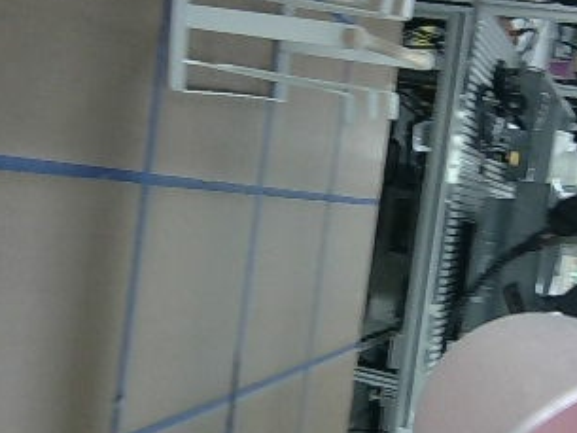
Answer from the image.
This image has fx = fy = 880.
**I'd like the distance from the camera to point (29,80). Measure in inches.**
approximately 24.7 in

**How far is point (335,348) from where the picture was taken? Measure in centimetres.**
approximately 136.1 cm

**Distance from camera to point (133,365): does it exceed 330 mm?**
yep

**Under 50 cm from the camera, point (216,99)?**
nope

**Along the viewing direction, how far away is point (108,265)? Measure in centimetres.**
approximately 75.5 cm

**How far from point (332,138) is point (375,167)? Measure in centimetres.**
approximately 21.5 cm

